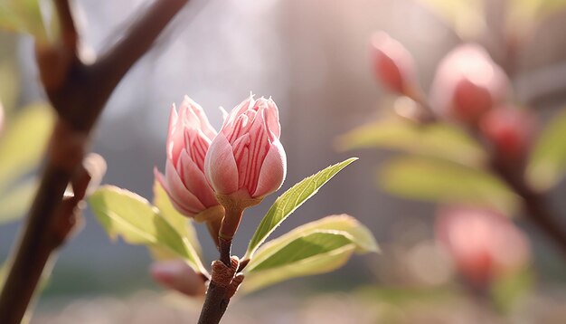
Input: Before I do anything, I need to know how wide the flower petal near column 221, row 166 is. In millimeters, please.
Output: About 6 mm.
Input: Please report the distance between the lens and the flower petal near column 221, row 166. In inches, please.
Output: About 8.6 in.
